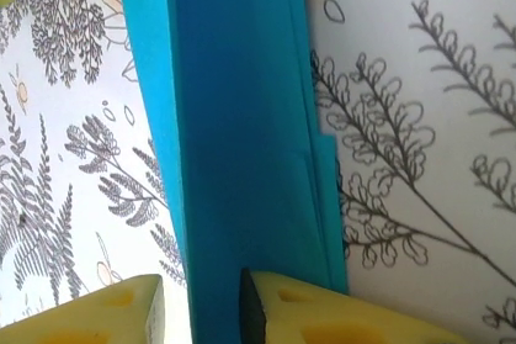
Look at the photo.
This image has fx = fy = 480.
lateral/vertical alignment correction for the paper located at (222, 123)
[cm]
Right: 0.3 cm; up: 3.2 cm
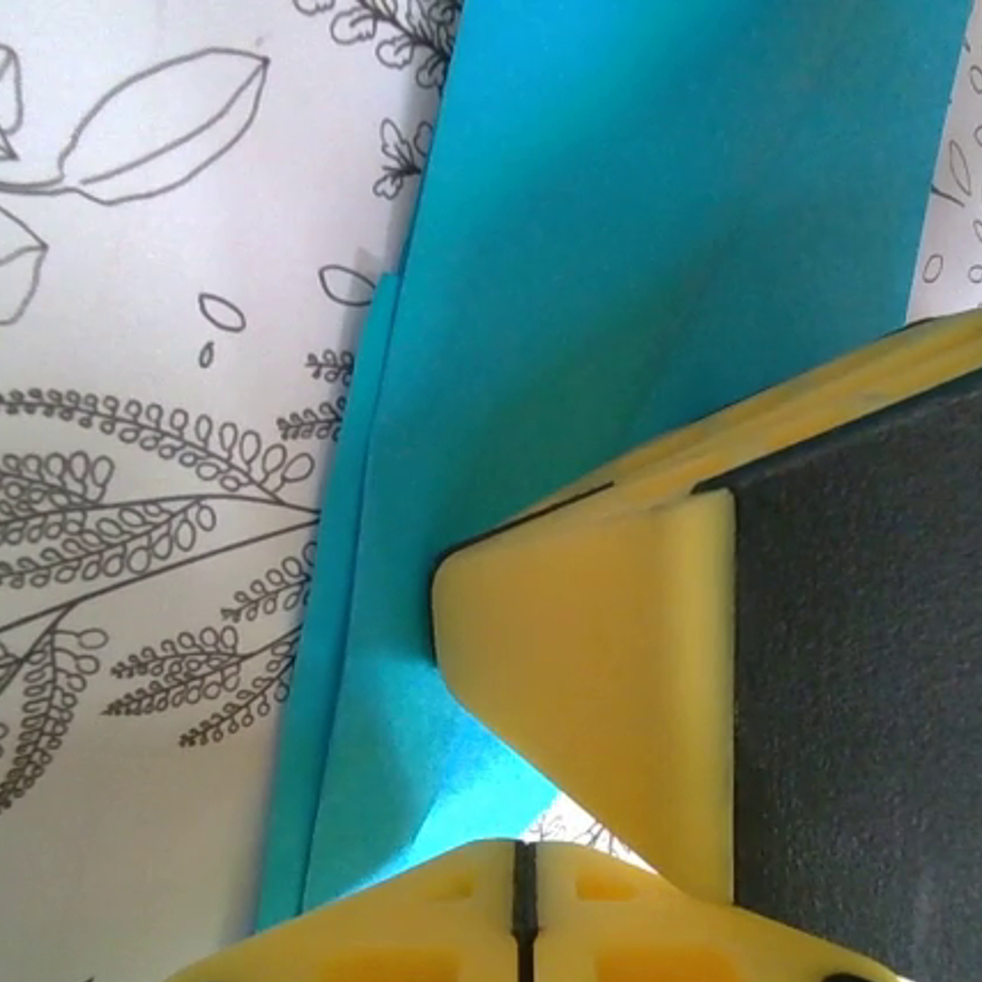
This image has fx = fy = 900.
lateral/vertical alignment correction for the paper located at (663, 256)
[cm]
Right: 1.7 cm; up: 5.7 cm
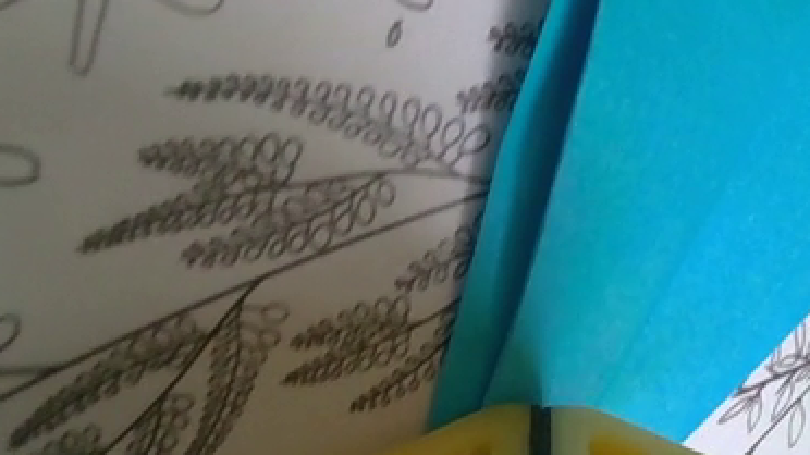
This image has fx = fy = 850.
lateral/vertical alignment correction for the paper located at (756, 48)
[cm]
Right: 2.5 cm; up: 3.8 cm
